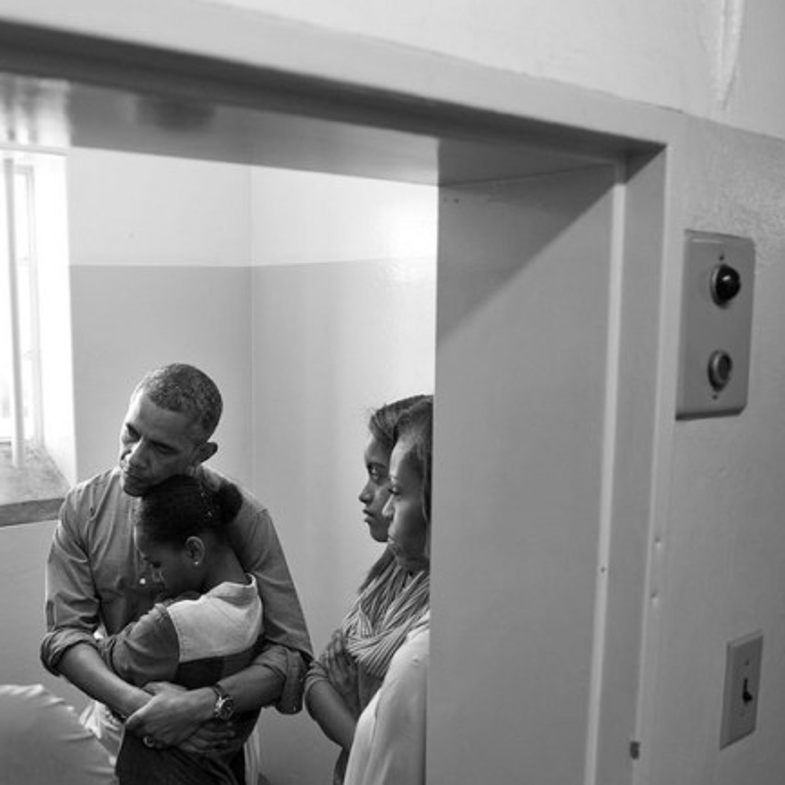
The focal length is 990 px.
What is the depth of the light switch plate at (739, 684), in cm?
123.0
